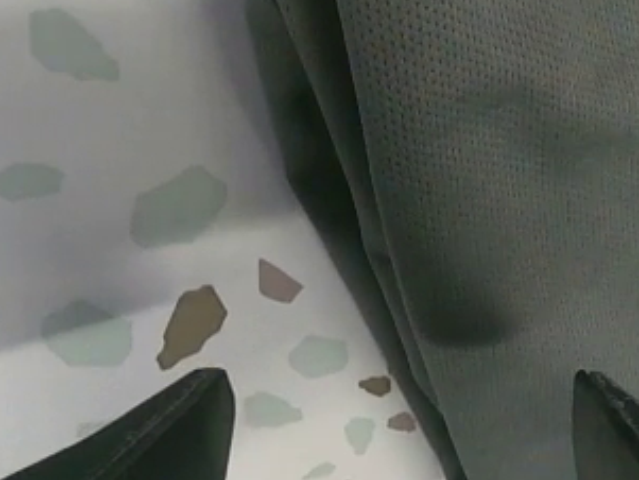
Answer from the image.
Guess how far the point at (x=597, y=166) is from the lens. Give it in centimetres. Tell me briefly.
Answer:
Somewhere near 16.2 centimeters.
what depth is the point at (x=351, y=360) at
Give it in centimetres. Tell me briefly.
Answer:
Roughly 19.9 centimeters.
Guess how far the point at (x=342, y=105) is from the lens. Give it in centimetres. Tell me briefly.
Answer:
About 13.5 centimeters from the camera.
